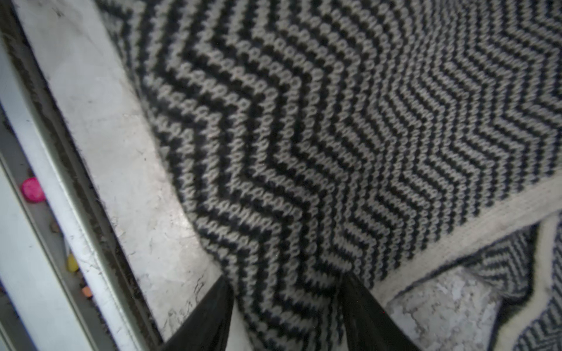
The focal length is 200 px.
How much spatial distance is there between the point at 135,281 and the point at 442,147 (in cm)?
18.2

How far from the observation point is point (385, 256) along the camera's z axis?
0.347 feet

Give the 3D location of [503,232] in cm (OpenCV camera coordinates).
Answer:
(13.2, 3.2, 11.7)

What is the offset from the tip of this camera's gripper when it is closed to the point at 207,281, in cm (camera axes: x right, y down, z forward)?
(-4.4, 0.7, 1.7)

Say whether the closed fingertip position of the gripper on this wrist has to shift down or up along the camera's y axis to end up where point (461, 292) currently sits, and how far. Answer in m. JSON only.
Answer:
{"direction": "down", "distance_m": 0.036}

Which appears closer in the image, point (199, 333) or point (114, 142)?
point (199, 333)

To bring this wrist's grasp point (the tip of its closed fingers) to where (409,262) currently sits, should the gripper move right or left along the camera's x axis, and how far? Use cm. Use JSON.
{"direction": "right", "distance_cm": 7.0}

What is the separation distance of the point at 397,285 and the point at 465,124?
9.4cm

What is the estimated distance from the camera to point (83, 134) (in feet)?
0.319

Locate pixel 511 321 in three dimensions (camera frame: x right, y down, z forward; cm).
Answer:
(18.8, 11.3, 16.0)

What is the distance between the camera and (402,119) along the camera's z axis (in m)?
0.106

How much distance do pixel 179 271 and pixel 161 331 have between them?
0.031 meters

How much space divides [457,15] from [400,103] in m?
0.061

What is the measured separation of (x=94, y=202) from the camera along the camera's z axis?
9.9cm

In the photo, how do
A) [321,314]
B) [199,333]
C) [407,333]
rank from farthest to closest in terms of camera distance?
[407,333] → [321,314] → [199,333]

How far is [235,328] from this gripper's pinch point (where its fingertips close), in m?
0.046

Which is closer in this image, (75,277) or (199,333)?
(199,333)

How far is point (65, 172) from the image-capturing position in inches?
3.76

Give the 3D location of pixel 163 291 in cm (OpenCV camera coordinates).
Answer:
(-6.5, 6.0, 10.8)

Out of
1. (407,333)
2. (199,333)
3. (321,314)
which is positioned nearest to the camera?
(199,333)

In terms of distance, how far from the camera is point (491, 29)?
0.112 metres

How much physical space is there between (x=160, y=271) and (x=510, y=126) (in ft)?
0.703

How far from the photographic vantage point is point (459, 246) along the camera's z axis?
0.369 feet

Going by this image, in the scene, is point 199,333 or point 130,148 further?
point 130,148

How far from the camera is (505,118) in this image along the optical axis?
11.4 cm

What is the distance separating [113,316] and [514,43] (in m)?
0.260

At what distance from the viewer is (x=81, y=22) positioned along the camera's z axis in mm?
96
